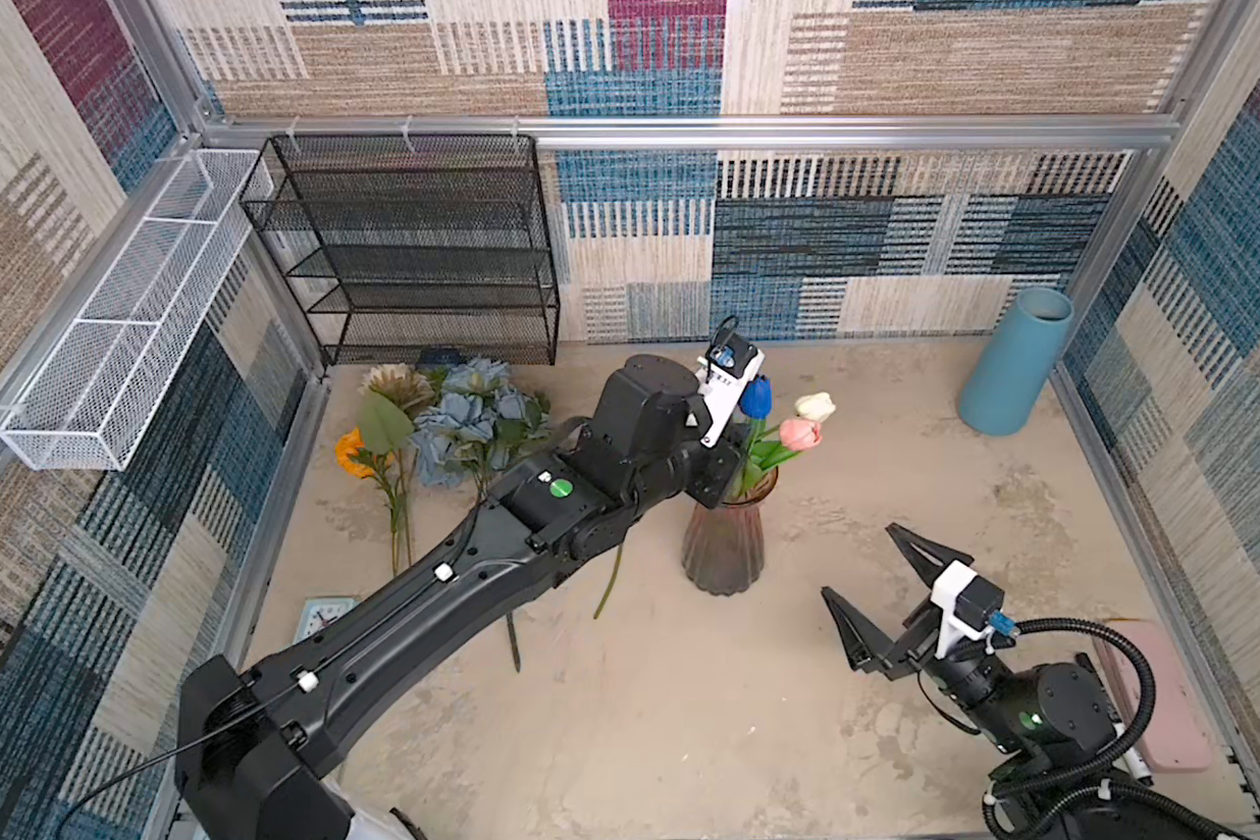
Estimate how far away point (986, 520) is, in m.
1.041
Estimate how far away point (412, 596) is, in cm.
46.7
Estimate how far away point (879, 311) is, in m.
1.253
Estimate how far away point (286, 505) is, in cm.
107.0
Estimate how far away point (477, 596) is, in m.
0.479
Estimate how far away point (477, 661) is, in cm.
90.7
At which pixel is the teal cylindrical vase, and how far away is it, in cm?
(1010, 384), 105.8 cm
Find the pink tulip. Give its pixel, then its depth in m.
(795, 434), 0.749 m
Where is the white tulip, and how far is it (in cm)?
(816, 406), 83.9 cm
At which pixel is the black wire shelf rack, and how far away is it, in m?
(383, 242), 1.123 m
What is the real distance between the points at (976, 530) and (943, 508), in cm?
5.1
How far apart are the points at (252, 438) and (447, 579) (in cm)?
75.1
